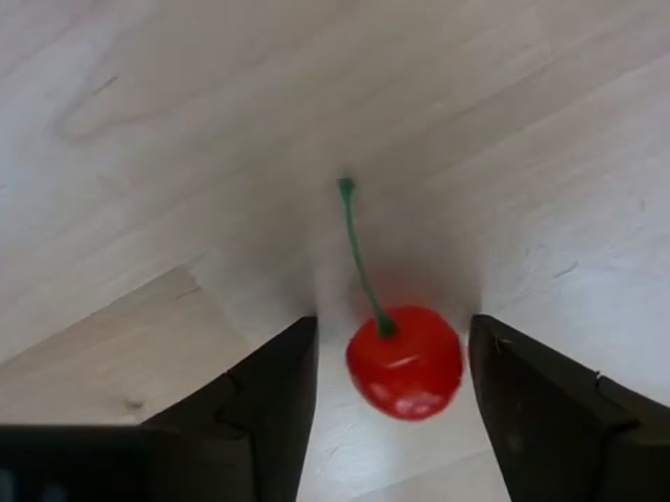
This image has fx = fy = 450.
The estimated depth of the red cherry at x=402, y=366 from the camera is 9 centimetres.
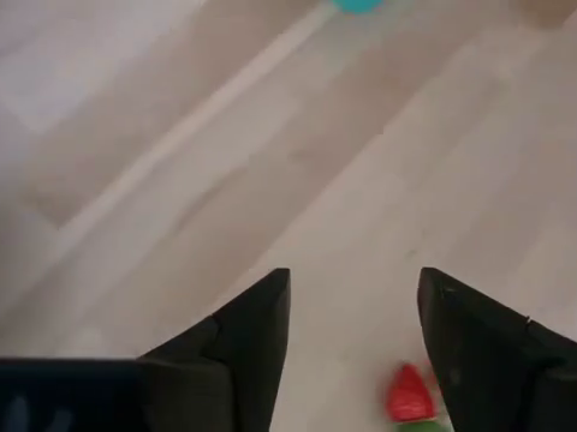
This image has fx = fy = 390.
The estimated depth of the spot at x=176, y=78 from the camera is 25 centimetres.
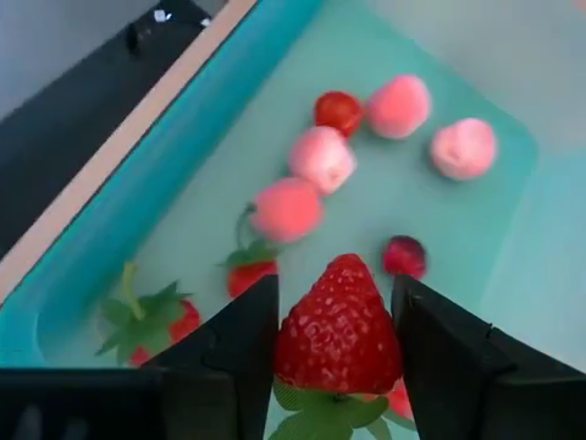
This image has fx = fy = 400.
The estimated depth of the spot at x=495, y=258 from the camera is 23 centimetres.
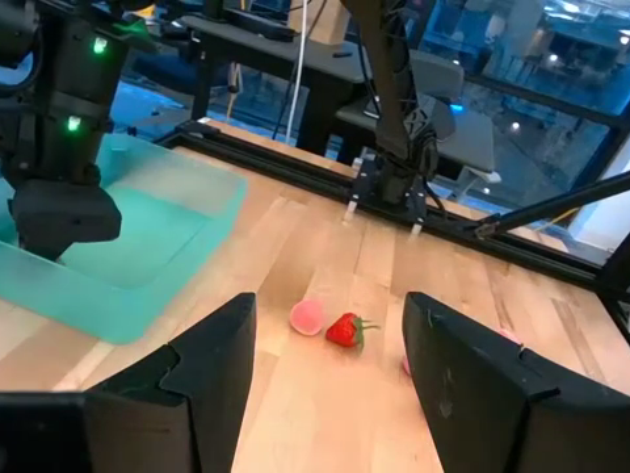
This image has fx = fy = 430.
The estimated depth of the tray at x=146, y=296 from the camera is 32 centimetres.
